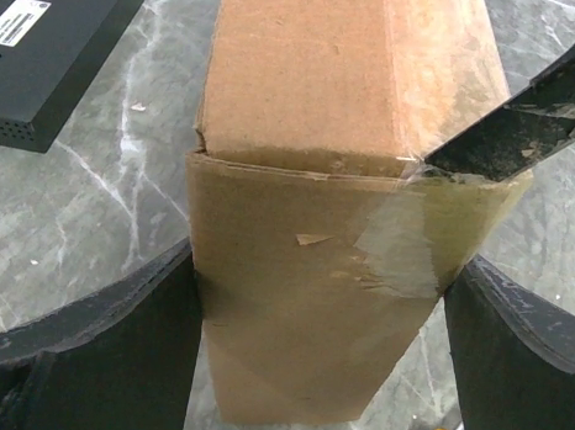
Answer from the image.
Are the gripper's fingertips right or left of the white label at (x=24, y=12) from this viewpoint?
right
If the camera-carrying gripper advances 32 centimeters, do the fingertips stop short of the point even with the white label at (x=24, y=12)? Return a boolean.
False
